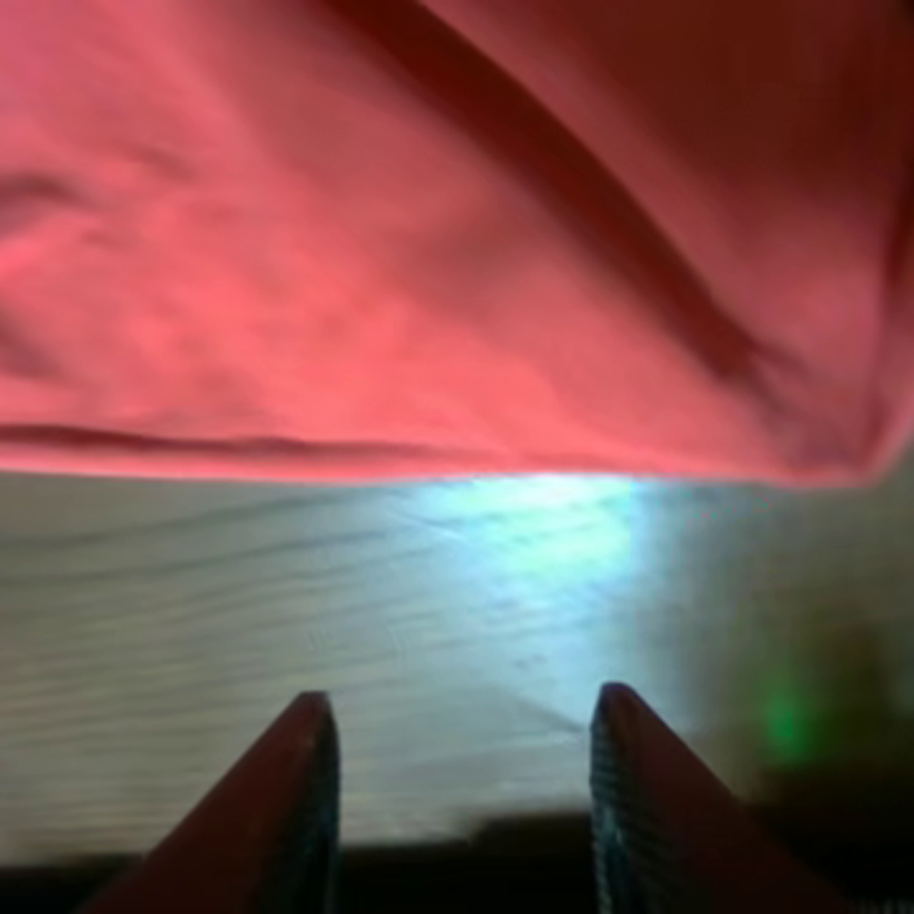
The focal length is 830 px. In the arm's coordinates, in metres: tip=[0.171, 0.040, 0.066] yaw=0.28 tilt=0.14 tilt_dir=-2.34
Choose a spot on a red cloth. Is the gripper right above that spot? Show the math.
Red cloth: pixel (290, 239)
Where the gripper would land: (505, 476)
Error right in the picture ≈ -0.037 m
Error up in the picture ≈ 0.043 m
Picture right, in the arm's axes = (cos(yaw), sin(yaw)) = (cos(0.28), sin(0.28)) = (0.961, 0.276)
Picture up, in the arm's axes = (-sin(yaw), cos(yaw)) = (-0.276, 0.961)
Move = error right × picture right + error up × picture up = -0.037 × (0.961, 0.276) + 0.043 × (-0.276, 0.961) = (-0.047, 0.031) m
New position = tip + move = (0.171, 0.040) + (-0.047, 0.031) = (0.124, 0.071) m
Length of the move = √((-0.047)² + 0.031²) = 0.056 m
Lined up (within 0.02 m)? 0.056 ≥ 0.02, so no
